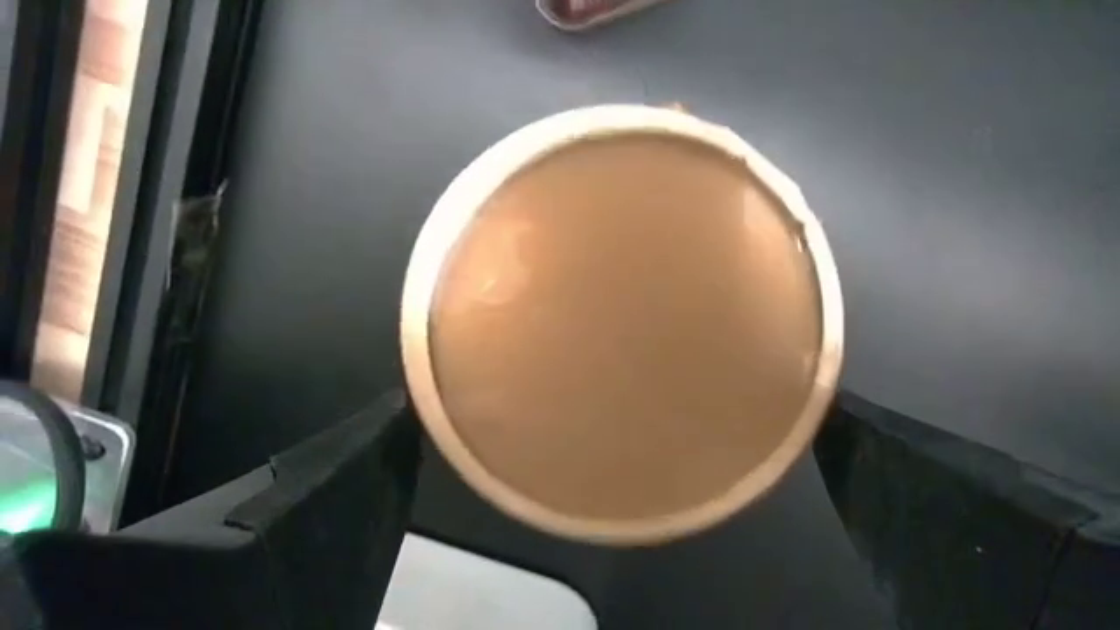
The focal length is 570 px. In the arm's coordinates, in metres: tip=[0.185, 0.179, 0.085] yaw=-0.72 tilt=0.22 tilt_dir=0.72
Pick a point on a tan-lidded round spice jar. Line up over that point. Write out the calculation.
Tan-lidded round spice jar: at (623, 324)
Spot straight below the gripper: (617, 419)
Offset right in the picture ≈ -0.001 m
Offset up in the picture ≈ 0.021 m
Picture right, in the arm's axes = (cos(yaw), sin(yaw)) = (cos(-0.72), sin(-0.72)) = (0.752, -0.659)
Picture up, in the arm's axes = (-sin(yaw), cos(yaw)) = (0.659, 0.752)
Move = offset right * picture right + offset up * picture up = -0.001 * (0.752, -0.659) + 0.021 * (0.659, 0.752) = (0.013, 0.016) m
Goal = tip + move = (0.185, 0.179) + (0.013, 0.016) = (0.198, 0.195) m
Distance to move = sqrt(0.013^2 + 0.016^2) = 0.021 m
Lined up before moving (within 0.02 m)? 0.021 >= 0.02, so no
